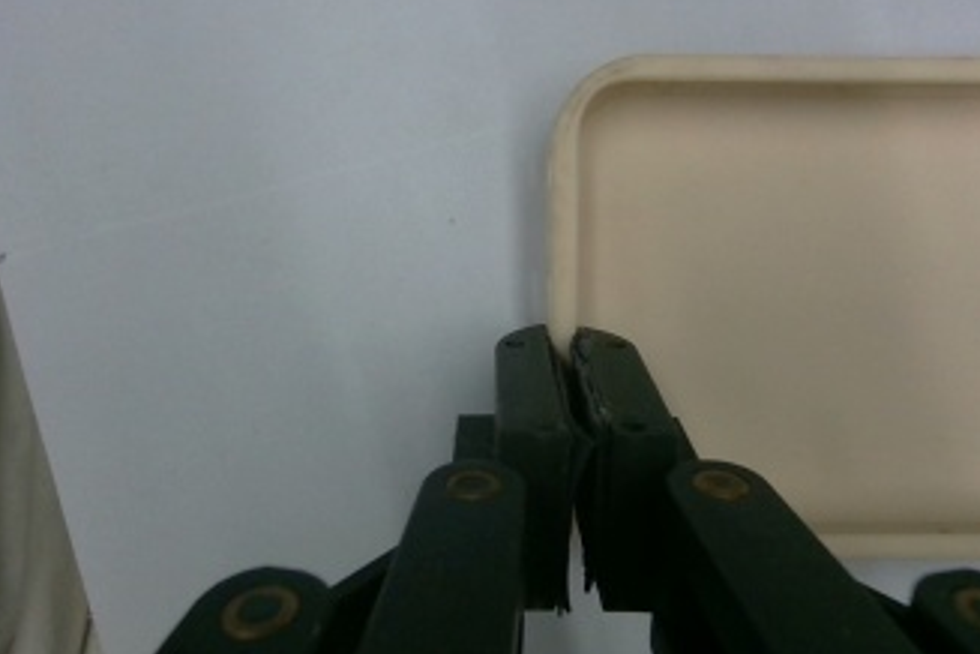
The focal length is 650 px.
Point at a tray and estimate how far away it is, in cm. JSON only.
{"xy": [849, 226], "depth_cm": 11.2}
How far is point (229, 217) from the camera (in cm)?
11.4
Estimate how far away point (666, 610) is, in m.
0.07
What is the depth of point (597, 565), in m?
0.08
